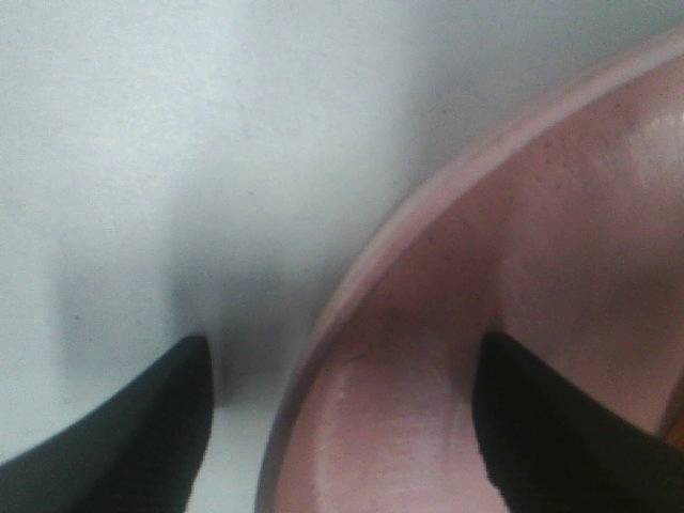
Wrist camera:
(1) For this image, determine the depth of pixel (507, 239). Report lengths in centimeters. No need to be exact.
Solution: Looks like 11 cm.
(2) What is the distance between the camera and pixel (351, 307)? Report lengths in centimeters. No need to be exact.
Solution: Close to 11 cm.
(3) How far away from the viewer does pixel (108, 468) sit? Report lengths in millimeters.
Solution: Looks like 71 mm.
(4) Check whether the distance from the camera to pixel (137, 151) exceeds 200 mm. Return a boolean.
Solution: False
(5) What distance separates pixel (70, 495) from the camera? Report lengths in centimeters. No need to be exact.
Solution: About 6 cm.
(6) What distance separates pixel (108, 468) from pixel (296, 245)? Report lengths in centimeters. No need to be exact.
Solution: They're about 6 cm apart.
